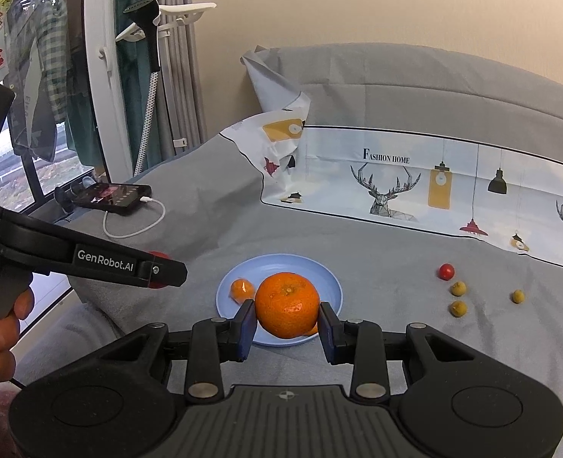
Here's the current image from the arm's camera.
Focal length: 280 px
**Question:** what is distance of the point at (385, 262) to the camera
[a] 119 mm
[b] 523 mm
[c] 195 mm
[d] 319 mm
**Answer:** b

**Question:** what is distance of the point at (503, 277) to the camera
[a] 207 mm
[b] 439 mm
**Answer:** b

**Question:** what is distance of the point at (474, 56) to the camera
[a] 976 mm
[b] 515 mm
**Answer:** b

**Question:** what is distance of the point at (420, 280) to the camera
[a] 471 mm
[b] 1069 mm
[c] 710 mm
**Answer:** a

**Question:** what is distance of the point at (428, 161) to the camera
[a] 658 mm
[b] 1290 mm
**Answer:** a

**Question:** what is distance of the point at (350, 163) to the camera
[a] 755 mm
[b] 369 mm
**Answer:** a

